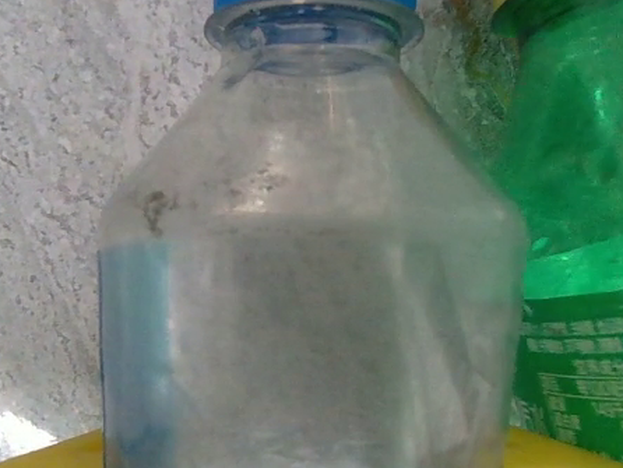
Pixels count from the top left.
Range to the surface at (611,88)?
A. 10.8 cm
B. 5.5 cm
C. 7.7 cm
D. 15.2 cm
C
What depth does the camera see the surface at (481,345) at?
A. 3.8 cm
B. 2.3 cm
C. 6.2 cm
C
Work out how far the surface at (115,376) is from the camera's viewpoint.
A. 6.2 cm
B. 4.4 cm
A
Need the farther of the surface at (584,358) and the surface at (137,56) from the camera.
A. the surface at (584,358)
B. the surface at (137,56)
B
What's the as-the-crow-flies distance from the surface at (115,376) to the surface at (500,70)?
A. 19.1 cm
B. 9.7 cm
B
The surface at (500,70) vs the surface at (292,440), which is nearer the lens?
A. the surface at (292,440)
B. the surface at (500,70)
A
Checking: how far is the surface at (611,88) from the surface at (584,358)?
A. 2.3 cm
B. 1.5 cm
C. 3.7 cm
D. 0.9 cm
C
